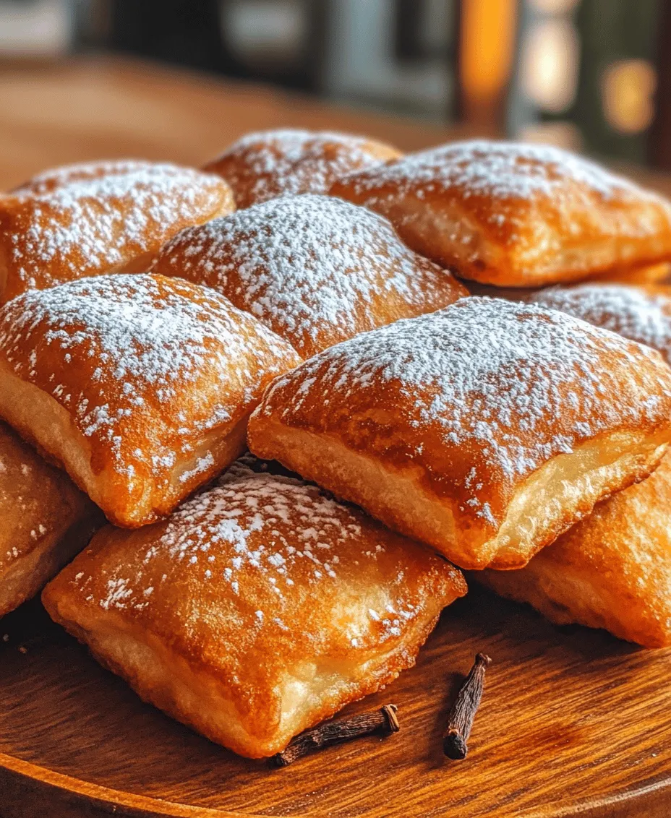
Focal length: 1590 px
1. Tell me the distance between the camera and the surface at (x=71, y=397). Answer in a sentence.
It's about 34.1 centimetres away.
2. Report the depth value at the fried pastry @ (x=255, y=606). Answer in a sentence.
It's about 31.7 centimetres away.
3. At what distance from the camera does the surface at (x=303, y=442) appear? Answer in a sentence.
I'd say 34.0 centimetres.
4. Please report the distance between the lens and the surface at (x=643, y=399). Tell me briefly.
Close to 34.6 centimetres.
5. How far off is the surface at (x=233, y=644) from whoever took this picture? Answer in a sentence.
I'd say 31.3 centimetres.
6. Distance, the surface at (x=233, y=644) to the fried pastry @ (x=255, y=606)? Tell me briefly.
Estimated: 0.9 centimetres.
